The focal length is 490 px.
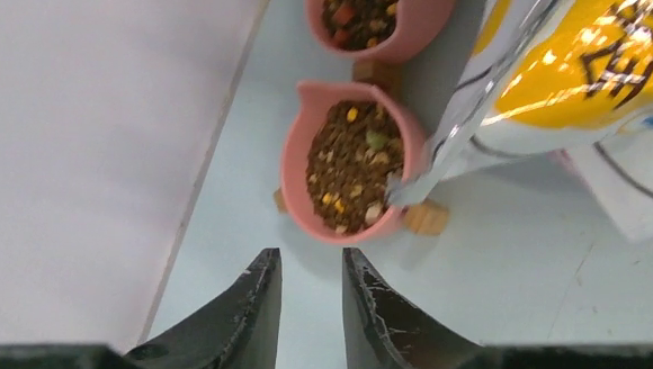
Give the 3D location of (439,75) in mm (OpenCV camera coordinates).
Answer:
(92, -89, 400)

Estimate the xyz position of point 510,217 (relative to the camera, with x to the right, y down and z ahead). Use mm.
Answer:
(132, 24, 351)

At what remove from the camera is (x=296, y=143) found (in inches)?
16.80

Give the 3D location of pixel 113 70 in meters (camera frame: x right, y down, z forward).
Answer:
(-0.211, -0.113, 0.475)

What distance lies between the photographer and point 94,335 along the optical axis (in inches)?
22.70

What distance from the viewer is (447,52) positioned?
39.8 centimetres

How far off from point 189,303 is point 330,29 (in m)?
0.351

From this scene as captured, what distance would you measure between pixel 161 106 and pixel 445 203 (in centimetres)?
32.4

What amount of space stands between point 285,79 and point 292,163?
12.8 centimetres

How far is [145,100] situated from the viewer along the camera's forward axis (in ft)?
1.677

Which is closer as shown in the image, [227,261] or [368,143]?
[368,143]

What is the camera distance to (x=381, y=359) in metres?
0.069

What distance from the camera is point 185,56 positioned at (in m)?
0.525

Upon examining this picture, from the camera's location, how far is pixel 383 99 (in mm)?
346

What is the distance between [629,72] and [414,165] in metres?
0.232

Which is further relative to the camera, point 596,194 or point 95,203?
point 95,203

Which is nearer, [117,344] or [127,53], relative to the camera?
[127,53]

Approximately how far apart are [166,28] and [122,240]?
0.796ft

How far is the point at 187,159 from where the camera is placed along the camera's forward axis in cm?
57.6

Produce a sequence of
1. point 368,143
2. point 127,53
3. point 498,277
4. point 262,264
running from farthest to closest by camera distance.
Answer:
point 127,53, point 368,143, point 498,277, point 262,264

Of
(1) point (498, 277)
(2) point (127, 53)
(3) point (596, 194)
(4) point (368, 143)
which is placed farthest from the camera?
(2) point (127, 53)

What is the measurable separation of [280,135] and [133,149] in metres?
0.164

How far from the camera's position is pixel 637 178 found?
0.560 ft
